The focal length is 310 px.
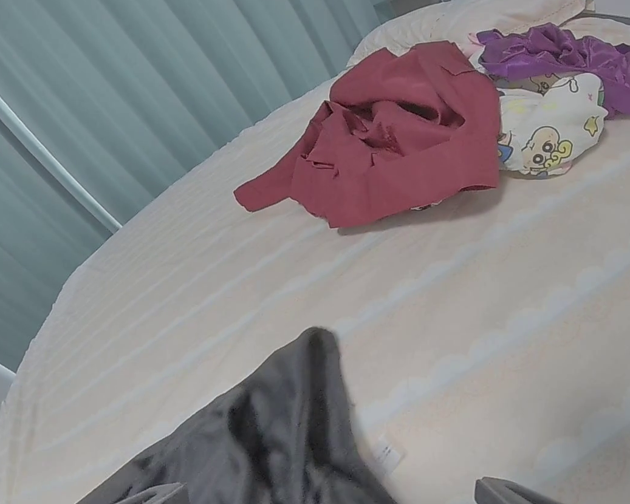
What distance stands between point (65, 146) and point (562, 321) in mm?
1811

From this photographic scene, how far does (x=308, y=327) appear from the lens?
252 mm

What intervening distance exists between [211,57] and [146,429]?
4.852ft

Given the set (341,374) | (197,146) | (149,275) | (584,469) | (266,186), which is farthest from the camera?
(197,146)

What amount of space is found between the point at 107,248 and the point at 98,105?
681mm

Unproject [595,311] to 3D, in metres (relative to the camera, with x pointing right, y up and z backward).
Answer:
(0.169, -0.026, -0.148)

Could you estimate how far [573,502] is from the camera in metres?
0.085

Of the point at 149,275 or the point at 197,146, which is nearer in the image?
the point at 149,275

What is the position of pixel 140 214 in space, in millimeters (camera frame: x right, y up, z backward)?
(-688, 172, -1182)

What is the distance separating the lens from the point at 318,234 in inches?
13.76

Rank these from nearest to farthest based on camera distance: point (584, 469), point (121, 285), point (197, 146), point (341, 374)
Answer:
1. point (584, 469)
2. point (341, 374)
3. point (121, 285)
4. point (197, 146)

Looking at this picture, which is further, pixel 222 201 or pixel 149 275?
pixel 222 201

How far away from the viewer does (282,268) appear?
0.336 m

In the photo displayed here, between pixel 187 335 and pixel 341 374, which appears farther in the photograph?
pixel 187 335

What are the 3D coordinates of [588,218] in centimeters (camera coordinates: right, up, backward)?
(20.5, 3.7, -19.5)

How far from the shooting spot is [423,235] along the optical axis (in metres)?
0.266

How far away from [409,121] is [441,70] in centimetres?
9.7

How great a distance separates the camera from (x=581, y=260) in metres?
0.176

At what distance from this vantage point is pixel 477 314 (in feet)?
0.615

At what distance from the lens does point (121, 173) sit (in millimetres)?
1410

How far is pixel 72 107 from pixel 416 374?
67.60 inches

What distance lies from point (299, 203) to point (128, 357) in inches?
12.48

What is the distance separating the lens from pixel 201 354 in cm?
30.0
